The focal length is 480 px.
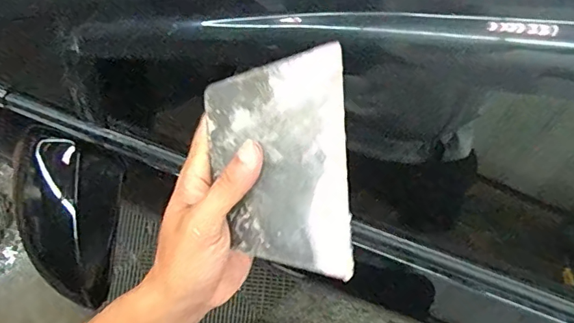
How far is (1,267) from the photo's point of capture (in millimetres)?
1522

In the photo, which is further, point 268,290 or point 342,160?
point 268,290

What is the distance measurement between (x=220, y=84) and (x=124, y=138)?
0.381 m

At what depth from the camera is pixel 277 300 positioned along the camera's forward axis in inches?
57.26

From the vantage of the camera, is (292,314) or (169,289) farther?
(292,314)

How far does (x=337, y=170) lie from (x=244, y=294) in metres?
1.247

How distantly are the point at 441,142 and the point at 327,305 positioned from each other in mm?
773

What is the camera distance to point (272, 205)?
1.078 feet

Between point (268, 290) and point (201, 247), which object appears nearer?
point (201, 247)

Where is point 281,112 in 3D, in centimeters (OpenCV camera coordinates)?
(-0.3, -3.3, 31.9)

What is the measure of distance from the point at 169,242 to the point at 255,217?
0.061m

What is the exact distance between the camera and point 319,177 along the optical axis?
31.2 cm

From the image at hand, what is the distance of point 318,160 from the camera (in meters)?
0.311

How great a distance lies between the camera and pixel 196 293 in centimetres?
32.9

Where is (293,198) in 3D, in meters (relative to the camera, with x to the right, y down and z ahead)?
(0.004, 0.025, 0.321)

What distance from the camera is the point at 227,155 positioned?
335 millimetres

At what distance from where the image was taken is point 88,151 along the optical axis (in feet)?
2.140

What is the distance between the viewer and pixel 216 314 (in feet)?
4.869

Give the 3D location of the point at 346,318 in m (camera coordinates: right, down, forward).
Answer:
(0.179, 0.474, 1.444)

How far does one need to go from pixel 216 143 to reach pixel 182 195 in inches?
1.71

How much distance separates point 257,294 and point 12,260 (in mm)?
799
